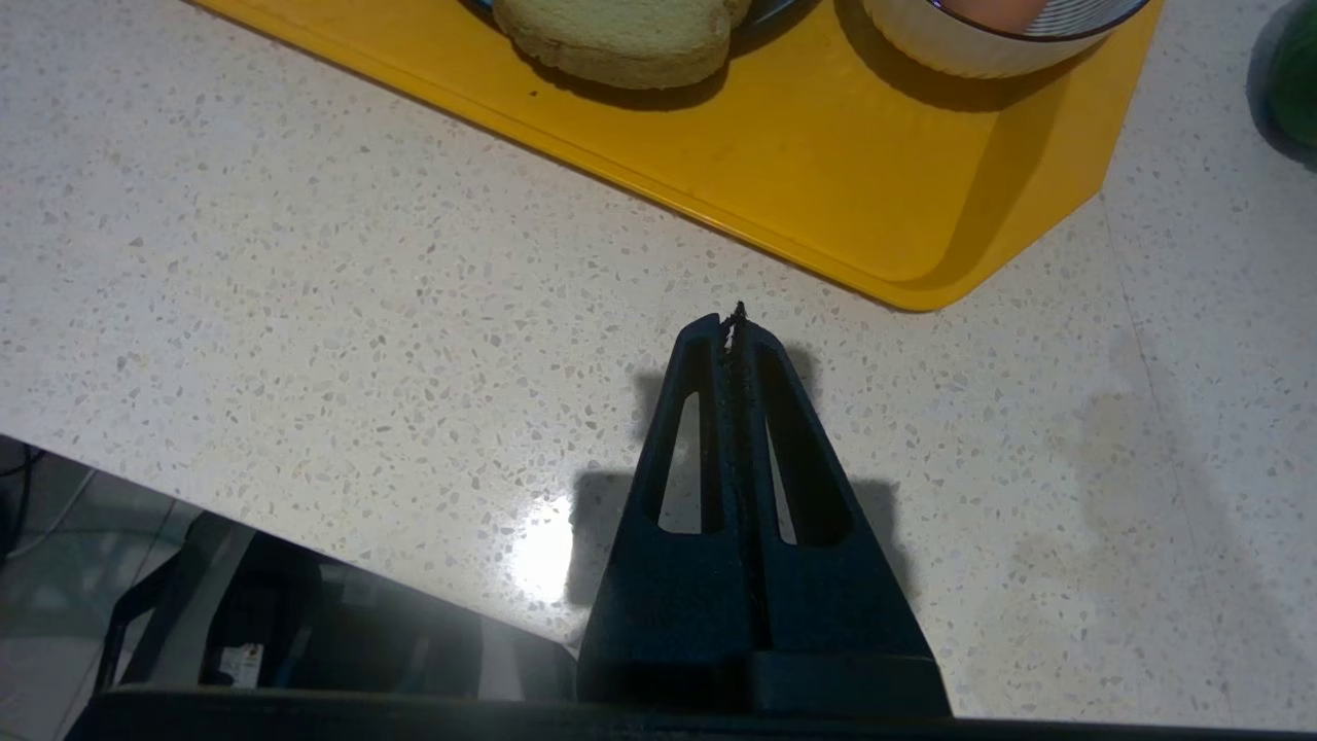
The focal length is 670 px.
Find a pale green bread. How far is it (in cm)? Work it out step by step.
Location: (638, 44)
Edge pixels: (517, 44), (728, 44)
Span in the image = 728 - 517 = 211 px
True span ≈ 7.8 cm
Depth = focal length × true span / span in the image = 670 × 7.8 / 211 = 24.8 cm
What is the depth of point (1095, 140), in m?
0.24
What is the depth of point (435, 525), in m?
0.24
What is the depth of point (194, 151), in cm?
26.5
